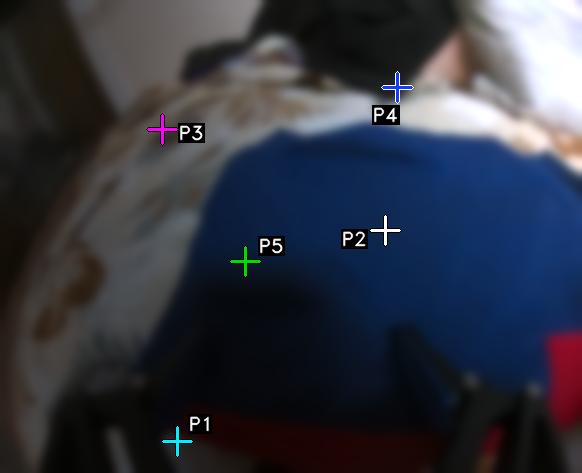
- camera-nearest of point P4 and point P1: Point P1
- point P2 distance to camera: 5.2 inches
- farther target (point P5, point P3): Point P3
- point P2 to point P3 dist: 16.8 inches
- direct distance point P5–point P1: 4.5 inches
